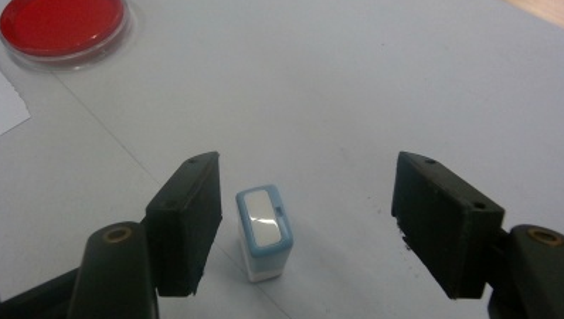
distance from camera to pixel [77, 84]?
Roughly 19.4 centimetres from the viewpoint.
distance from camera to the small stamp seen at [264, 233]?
Roughly 9.6 centimetres from the viewpoint.
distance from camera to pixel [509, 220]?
Roughly 16.8 centimetres from the viewpoint.
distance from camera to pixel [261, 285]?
Roughly 14.5 centimetres from the viewpoint.
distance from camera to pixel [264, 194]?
Roughly 10.2 centimetres from the viewpoint.
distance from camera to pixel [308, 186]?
Roughly 17.0 centimetres from the viewpoint.
